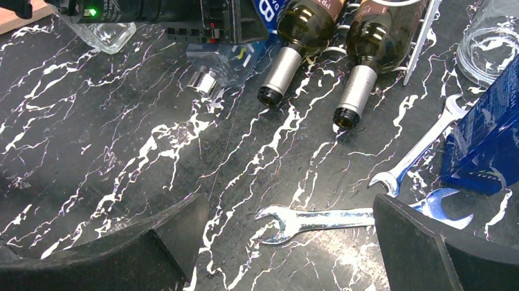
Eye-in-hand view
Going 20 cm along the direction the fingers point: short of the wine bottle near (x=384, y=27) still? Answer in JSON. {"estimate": true}
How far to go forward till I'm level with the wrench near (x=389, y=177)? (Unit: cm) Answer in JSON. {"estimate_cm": 11.7}
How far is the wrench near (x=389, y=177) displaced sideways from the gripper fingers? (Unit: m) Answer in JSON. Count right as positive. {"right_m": 0.110}
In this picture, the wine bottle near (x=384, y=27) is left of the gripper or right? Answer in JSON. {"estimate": "right"}
